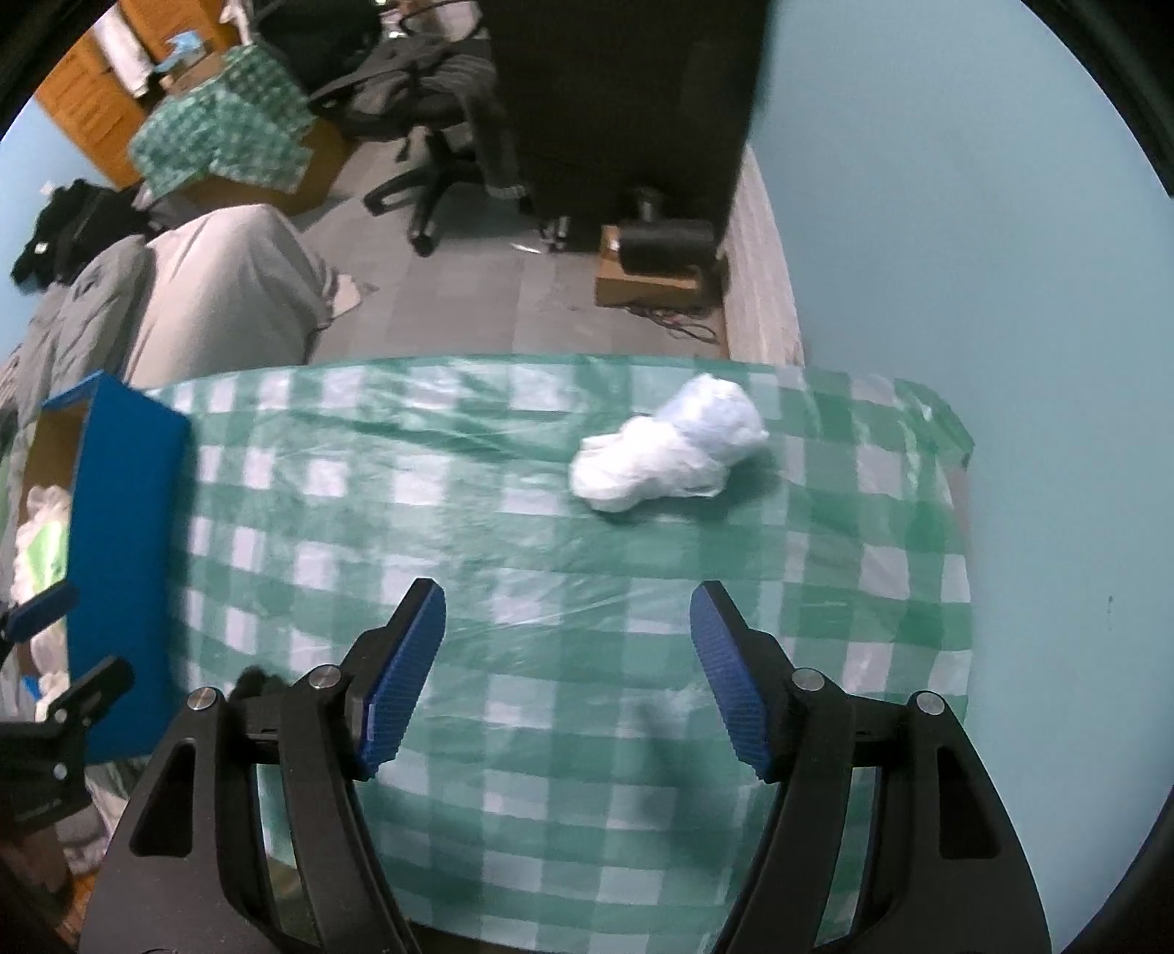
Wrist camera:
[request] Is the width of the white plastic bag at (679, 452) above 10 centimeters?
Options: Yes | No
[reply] No
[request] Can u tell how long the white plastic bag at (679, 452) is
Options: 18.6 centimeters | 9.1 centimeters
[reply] 9.1 centimeters
